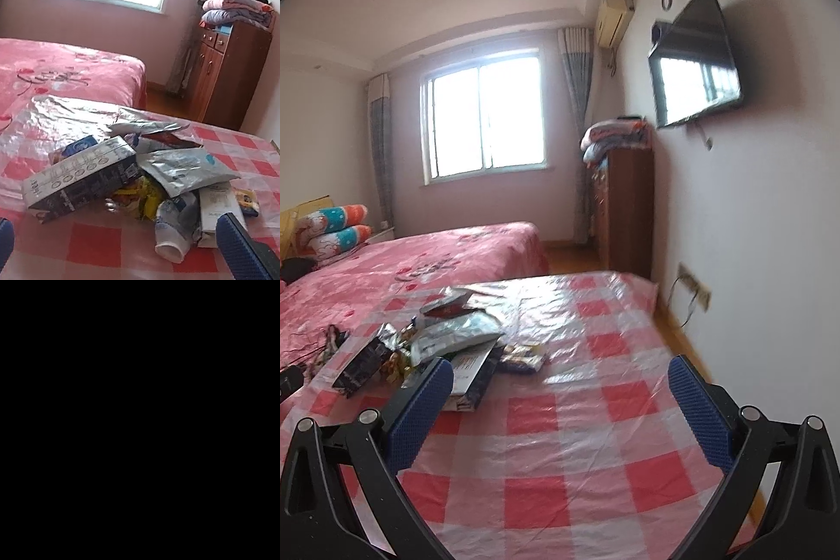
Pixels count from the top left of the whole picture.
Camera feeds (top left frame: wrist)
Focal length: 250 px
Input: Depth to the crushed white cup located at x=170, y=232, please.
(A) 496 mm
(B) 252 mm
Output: B
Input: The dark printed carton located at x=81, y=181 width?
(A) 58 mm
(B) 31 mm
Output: A
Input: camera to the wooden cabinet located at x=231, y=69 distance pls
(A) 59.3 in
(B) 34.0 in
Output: A
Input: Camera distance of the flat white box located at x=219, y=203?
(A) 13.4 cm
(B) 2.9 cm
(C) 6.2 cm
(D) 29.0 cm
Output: D
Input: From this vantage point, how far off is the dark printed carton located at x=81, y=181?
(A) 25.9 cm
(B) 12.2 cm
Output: A
